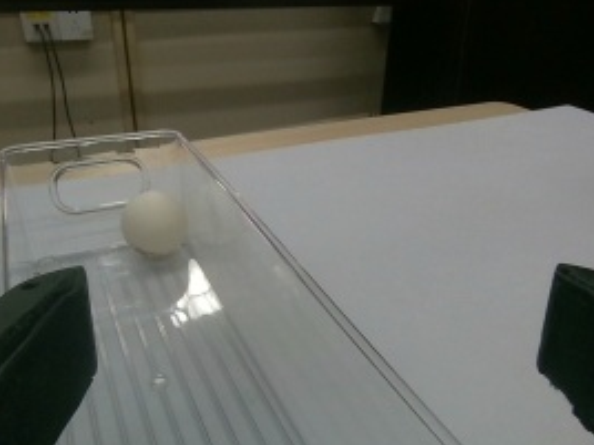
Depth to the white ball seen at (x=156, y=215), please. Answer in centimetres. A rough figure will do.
Around 29 cm.
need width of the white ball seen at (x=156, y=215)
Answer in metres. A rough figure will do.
I'd say 0.04 m.
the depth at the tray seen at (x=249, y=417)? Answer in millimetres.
That's 204 mm.
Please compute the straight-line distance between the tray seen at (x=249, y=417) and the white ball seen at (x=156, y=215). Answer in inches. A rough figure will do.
That's roughly 5 in.
